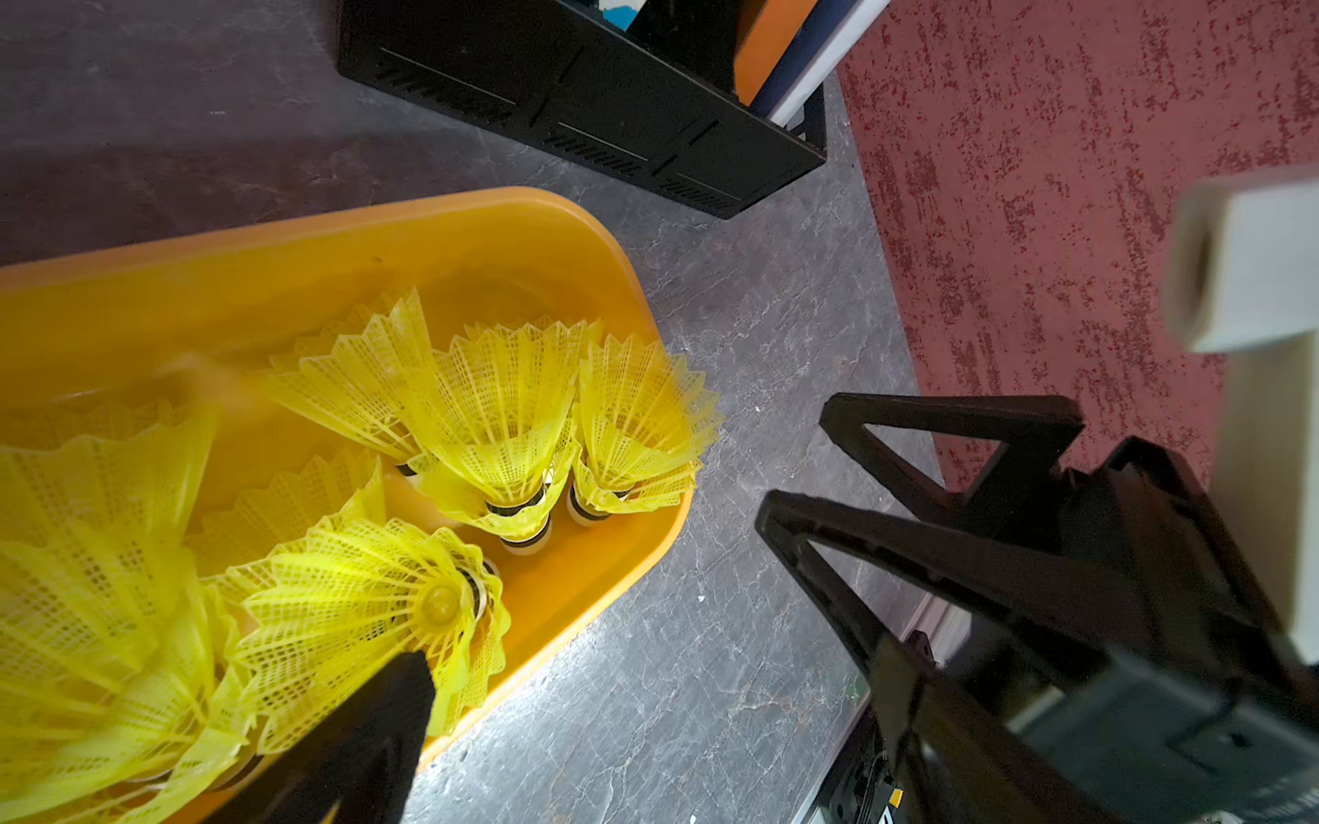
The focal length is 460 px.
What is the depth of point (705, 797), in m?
0.303
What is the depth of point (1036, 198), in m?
0.460
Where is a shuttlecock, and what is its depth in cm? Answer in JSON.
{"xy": [648, 419], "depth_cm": 22.4}
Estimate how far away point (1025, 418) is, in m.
0.158
